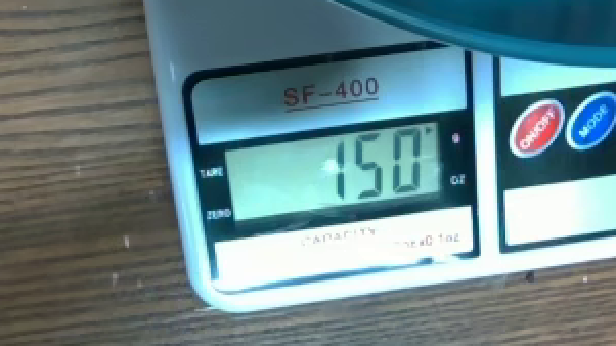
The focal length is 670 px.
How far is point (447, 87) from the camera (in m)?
0.159
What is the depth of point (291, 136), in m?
0.159
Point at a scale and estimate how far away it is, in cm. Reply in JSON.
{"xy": [396, 160], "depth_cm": 16.3}
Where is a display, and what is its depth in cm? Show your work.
Position in the image: (338, 170)
Opposite edges: (230, 186), (439, 157)
Apparent span = sqrt((439 - 230)**2 + (186 - 157)**2) = 211 px
Physical span ~ 5.2 cm
Depth = focal length * physical span / apparent span = 670 * 5.2 / 211 = 16.5 cm
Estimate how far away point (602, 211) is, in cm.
17.1
